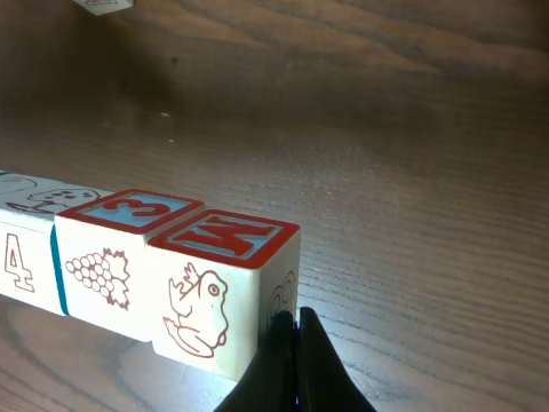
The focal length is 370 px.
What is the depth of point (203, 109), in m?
0.233
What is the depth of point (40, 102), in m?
0.257
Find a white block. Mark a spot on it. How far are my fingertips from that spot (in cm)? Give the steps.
Where the fingertips would meet: pixel (285, 340), depth ≈ 9.5 cm
White block: pixel (224, 256), depth ≈ 8.2 cm
Ahead = object depth - fingertip depth = 8.2 - 9.5 = -1.3 cm
Right of the fingertips ≈ -1.3 cm
Down from the fingertips ≈ -2.3 cm
Distance = sqrt(ahead^2 + right^2 + down^2) = sqrt((-1.3)^2 + (-1.3)^2 + (-2.3)^2) = 2.9 cm
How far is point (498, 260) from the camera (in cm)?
20.0
